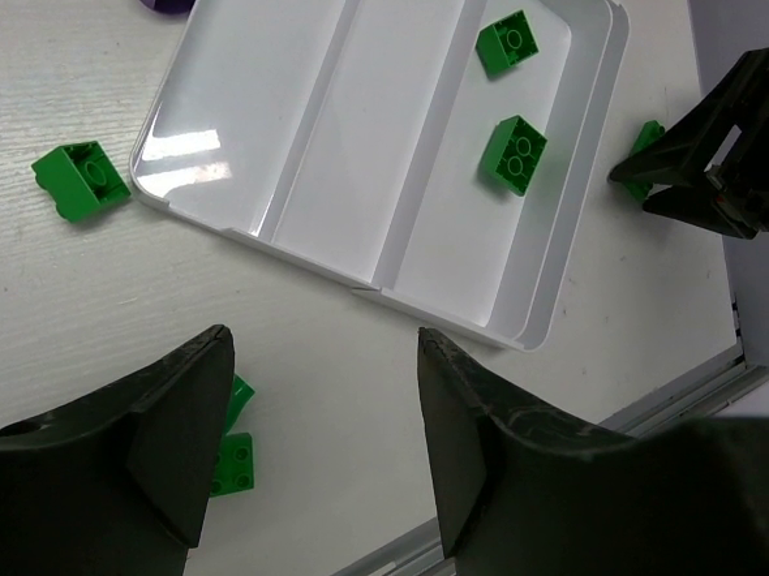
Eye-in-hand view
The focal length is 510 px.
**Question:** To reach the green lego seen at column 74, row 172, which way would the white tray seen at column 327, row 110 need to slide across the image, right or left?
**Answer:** Left.

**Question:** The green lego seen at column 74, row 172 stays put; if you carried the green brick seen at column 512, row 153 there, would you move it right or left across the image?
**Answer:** Left.

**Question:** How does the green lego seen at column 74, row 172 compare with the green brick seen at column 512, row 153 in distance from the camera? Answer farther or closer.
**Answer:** Closer.

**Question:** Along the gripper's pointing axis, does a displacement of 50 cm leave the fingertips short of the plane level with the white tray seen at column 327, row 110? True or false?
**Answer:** False.

